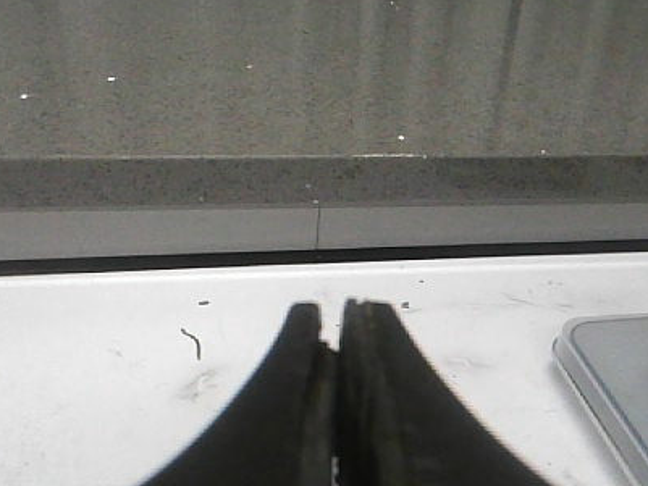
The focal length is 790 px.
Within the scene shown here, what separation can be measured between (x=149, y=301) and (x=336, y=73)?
0.946 feet

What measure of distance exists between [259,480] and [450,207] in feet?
1.83

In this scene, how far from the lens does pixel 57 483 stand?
1.420 feet

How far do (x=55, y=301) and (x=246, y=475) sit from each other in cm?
52.5

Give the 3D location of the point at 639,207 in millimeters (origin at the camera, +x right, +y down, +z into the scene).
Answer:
(258, -29, 644)

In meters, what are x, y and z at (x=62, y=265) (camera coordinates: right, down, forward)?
(-0.194, 0.016, 0.600)

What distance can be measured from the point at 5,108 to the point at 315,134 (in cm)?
23.9

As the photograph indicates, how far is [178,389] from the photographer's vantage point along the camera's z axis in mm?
498

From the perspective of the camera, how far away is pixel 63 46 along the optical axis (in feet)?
2.47

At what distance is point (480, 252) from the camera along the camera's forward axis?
2.126 ft

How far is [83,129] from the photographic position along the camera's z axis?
1.934ft

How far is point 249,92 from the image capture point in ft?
2.22

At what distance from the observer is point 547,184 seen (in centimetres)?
61.3

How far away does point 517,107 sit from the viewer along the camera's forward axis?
0.68 meters

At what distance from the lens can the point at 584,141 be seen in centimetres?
62.4

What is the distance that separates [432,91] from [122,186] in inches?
11.54

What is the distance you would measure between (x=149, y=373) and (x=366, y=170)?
0.21m

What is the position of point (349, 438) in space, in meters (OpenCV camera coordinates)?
(0.003, 0.024, 0.101)

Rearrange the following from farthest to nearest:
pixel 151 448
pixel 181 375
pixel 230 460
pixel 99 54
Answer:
1. pixel 99 54
2. pixel 181 375
3. pixel 151 448
4. pixel 230 460

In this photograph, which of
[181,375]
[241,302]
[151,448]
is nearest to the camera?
[151,448]

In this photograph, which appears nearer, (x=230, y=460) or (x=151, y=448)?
(x=230, y=460)

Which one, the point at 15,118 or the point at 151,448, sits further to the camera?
the point at 15,118

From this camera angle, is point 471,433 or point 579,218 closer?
point 471,433
